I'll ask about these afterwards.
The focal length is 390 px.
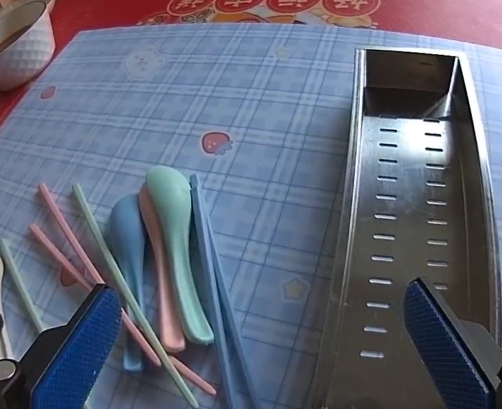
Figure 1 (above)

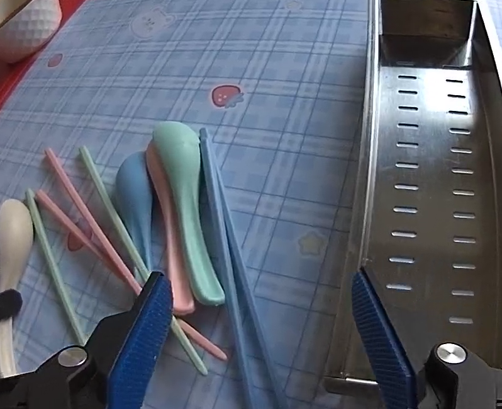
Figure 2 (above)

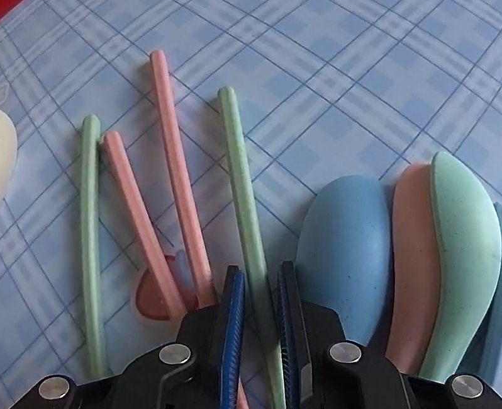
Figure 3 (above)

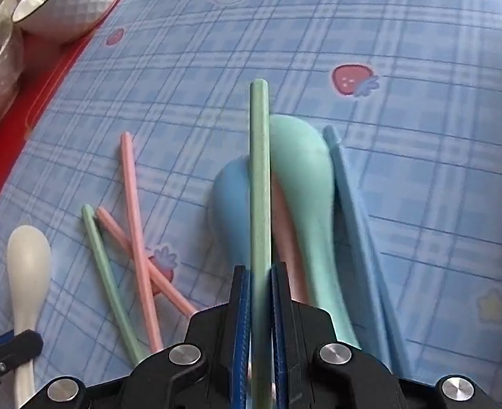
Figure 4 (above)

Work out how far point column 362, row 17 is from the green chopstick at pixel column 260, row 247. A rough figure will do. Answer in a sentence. I get 0.19 m.
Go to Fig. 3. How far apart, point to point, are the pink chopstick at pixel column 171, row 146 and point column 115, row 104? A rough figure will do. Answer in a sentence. The distance is about 0.04 m.
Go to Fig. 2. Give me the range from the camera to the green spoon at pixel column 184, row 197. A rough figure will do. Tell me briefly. Looks like 0.25 m.
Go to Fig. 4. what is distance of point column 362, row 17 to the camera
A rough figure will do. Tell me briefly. 0.23 m, roughly.
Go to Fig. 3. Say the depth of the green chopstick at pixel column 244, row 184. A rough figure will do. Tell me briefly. Maybe 0.14 m.
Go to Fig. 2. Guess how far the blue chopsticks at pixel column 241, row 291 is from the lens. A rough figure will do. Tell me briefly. Close to 0.22 m.
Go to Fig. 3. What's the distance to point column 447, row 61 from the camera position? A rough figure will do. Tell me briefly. Looks like 0.15 m.
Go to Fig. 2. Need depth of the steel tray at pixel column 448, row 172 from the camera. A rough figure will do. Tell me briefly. Looks like 0.22 m.
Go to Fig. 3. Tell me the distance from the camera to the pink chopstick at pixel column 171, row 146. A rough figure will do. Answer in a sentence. The depth is 0.15 m.
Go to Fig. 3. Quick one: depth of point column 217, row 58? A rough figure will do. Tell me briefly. Around 0.17 m.
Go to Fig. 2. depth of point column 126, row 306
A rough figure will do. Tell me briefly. Close to 0.24 m.
